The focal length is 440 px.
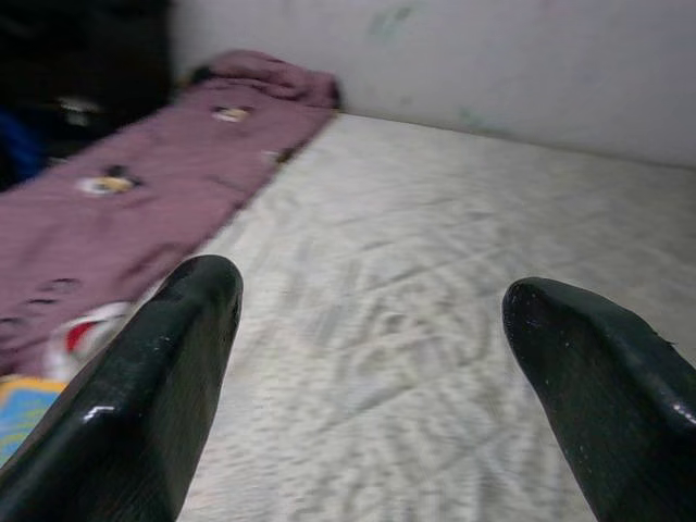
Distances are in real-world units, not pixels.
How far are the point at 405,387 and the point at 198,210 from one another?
508 millimetres

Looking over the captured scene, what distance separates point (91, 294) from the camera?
1.973 ft

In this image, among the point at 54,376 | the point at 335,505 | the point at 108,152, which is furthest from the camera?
the point at 108,152

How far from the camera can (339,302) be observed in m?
0.672

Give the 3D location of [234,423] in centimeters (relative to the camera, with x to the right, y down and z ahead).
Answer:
(-13.0, 18.0, 49.2)

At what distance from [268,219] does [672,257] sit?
810 mm

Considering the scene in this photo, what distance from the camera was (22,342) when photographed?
528 millimetres

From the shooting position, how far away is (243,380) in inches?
21.33

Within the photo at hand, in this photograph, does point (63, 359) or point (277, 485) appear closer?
point (277, 485)

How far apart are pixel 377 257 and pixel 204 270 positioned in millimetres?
692

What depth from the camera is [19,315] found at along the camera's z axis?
0.561 m

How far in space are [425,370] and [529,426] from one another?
0.137 meters

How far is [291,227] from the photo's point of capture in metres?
0.836

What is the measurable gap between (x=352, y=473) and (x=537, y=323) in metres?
0.422

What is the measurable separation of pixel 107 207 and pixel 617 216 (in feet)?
3.515

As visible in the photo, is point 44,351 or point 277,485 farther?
point 44,351

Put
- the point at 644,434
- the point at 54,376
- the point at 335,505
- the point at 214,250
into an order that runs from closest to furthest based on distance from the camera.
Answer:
the point at 644,434 → the point at 335,505 → the point at 54,376 → the point at 214,250

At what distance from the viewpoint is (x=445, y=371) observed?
22.81 inches

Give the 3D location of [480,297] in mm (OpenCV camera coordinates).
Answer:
(208, 57, 713)

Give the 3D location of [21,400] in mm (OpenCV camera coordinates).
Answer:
(-353, 148, 473)

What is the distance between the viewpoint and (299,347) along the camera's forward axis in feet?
1.945

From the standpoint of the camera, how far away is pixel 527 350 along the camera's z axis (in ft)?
0.308
